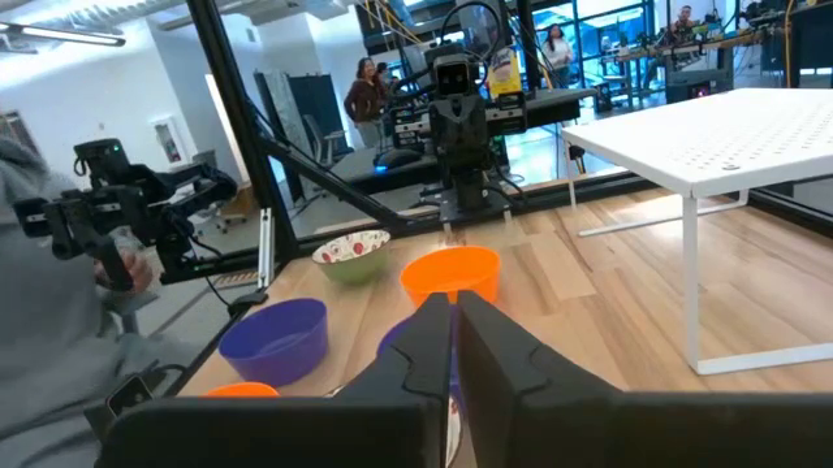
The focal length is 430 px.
How much further along its pointing direction must the tool tip go to reach the level of the orange bowl at <458, 268> in cm? 38.8cm.
How far do the fingertips need to slide left or right to match up with the orange bowl at <458, 268> in cm? Right: 4.3cm.
